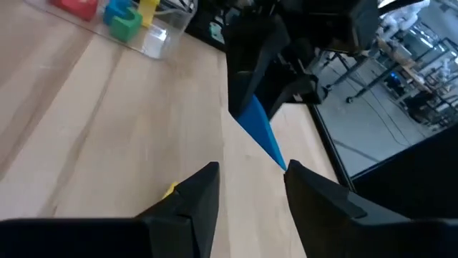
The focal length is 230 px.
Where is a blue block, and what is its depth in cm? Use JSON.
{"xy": [110, 13], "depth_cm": 38.7}
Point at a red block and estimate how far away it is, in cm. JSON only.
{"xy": [86, 11], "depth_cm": 37.8}
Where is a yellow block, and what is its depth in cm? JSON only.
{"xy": [148, 14], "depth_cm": 42.0}
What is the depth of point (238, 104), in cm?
19.2
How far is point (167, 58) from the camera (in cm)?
44.8
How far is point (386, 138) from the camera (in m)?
3.735
